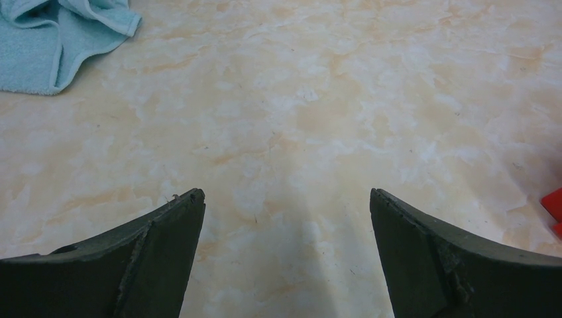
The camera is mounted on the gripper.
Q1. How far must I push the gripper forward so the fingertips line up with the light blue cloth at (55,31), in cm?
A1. roughly 21.9 cm

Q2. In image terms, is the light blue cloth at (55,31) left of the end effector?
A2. yes

